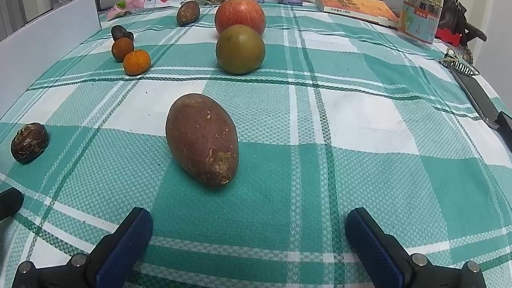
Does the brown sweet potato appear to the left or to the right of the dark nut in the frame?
right
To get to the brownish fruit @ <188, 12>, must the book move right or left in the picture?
left
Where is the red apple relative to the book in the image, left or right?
left
